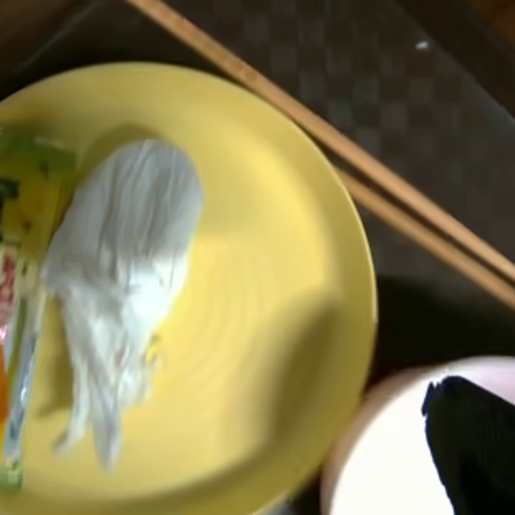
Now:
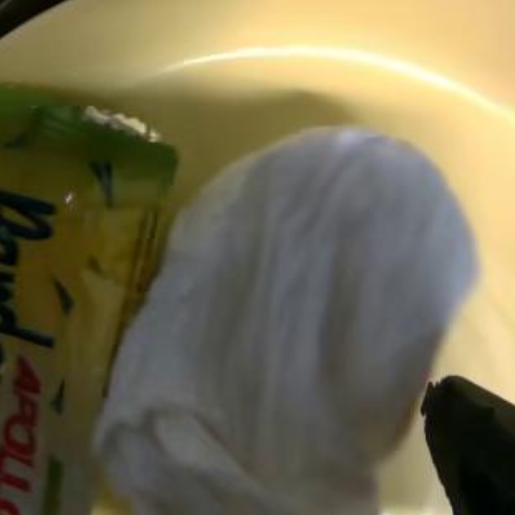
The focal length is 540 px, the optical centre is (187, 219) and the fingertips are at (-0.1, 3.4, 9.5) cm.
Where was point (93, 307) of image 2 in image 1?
[39, 227]
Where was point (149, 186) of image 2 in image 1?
[64, 171]
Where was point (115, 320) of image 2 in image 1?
[48, 230]
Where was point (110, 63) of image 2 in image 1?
[44, 115]
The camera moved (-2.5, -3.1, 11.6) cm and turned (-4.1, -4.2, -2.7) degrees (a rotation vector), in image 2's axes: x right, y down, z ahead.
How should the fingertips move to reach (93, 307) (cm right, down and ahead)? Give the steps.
Match in image 1: (39, 227)
Lens distortion: small
With the camera's turn undone = (39, 227) rotated by (4.1, 4.2, 2.7) degrees = (81, 183)
Shift in y = 183 - 307 = -124 px
Pixels from centre = 183 - 219 = -36 px
Depth = (focal length * move down - pixels from centre * move ahead) / shift = (540 * (-3.1) - (-36) * 11.6) / (-124) = (-1674 - (-417.6)) / (-124) = -1256.4 / (-124) = 10.1 cm
Right of the camera = (x - centre x) * depth / focal length = (93 - 187) * 10.1 / 540 = -1.8 cm
Down from the camera = (y - centre y) * depth / focal length = (307 - 219) * 10.1 / 540 = 1.6 cm
Offset = (right, down, depth) - fingertips = (-1.8, 1.6, 10.1) - (-0.1, 3.4, 9.5) = (-1.7, -1.8, 0.6) cm
Would closing now pinch that exact spot? maybe
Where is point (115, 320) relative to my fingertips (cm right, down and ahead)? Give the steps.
Match in image 1: (48, 230)
Lens distortion: small
With the camera's turn undone = (48, 230) rotated by (4.1, 4.2, 2.7) degrees = (90, 186)
Shift in y = 186 - 320 = -134 px
Pixels from centre = 186 - 219 = -33 px
Depth = (focal length * move down - pixels from centre * move ahead) / shift = (540 * (-3.1) - (-33) * 11.6) / (-134) = (-1674 - (-382.8)) / (-134) = -1291.2 / (-134) = 9.6 cm
Right of the camera = (x - centre x) * depth / focal length = (115 - 187) * 9.6 / 540 = -1.3 cm
Down from the camera = (y - centre y) * depth / focal length = (320 - 219) * 9.6 / 540 = 1.8 cm
Offset = (right, down, depth) - fingertips = (-1.3, 1.8, 9.6) - (-0.1, 3.4, 9.5) = (-1.2, -1.6, 0.1) cm
Would closing now pinch that exact spot? maybe
